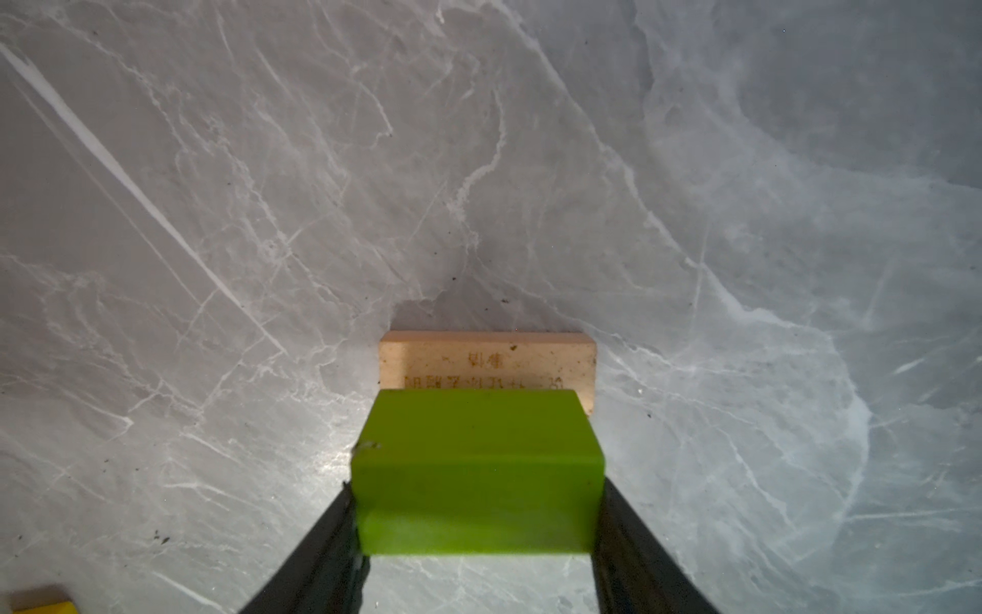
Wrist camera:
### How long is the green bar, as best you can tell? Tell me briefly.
The estimate for the length of the green bar is 5.9 cm.

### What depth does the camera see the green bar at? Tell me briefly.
The green bar sits 8.1 cm from the camera.

